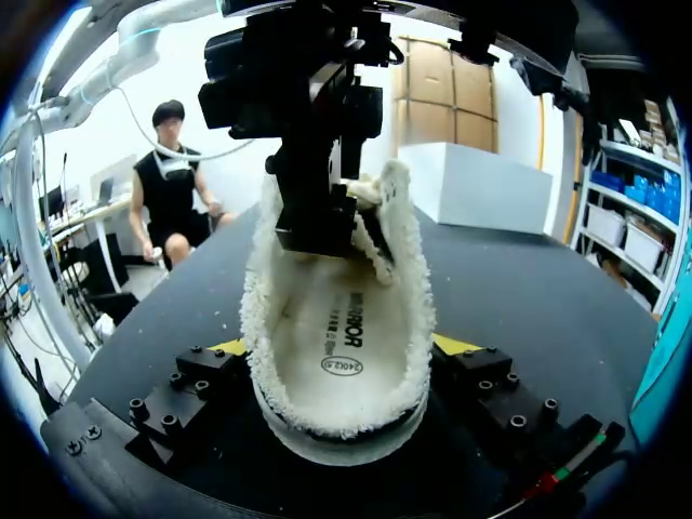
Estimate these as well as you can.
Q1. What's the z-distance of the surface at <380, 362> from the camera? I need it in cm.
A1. 9.1cm

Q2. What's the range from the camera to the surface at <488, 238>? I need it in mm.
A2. 322mm

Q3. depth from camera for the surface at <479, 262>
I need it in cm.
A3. 24.1cm

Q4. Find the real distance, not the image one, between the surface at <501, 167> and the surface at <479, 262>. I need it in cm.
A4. 22.6cm

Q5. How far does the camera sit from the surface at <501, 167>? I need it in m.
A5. 0.325m

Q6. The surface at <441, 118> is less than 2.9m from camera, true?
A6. yes

